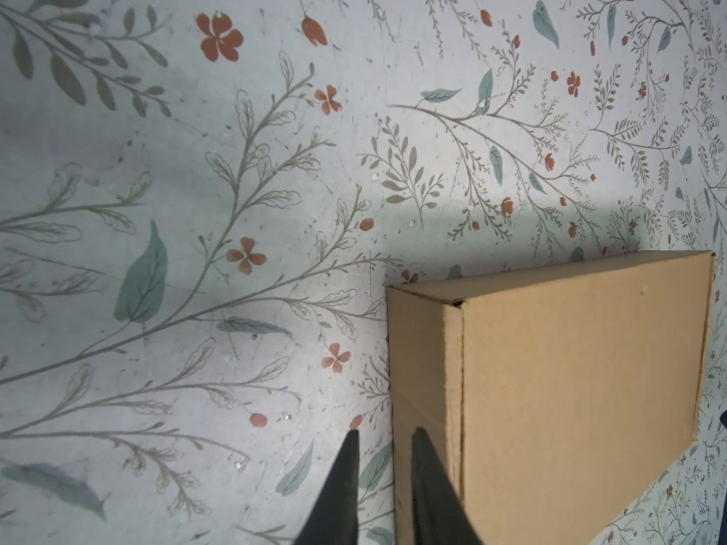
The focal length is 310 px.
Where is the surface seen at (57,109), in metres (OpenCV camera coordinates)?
(-0.098, -0.049, 0.107)

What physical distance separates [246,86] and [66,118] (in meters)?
0.06

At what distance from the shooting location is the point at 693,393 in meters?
0.24

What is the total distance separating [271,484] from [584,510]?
183mm

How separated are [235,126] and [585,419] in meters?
0.23

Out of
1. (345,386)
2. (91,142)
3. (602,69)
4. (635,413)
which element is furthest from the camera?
(602,69)

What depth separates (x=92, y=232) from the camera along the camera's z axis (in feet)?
0.37

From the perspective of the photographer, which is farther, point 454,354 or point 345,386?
point 345,386

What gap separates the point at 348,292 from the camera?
0.15m

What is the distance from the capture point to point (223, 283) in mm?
131

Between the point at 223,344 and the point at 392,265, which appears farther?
the point at 392,265

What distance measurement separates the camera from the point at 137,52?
0.11 metres

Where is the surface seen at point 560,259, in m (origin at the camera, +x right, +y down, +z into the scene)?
(0.153, -0.010, 0.227)

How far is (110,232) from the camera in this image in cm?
11.5

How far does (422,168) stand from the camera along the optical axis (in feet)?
0.55

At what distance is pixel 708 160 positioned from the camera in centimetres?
33.3

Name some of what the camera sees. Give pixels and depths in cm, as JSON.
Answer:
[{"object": "box", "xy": [577, 378], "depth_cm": 15.9}]

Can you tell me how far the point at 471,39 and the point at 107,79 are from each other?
175 mm
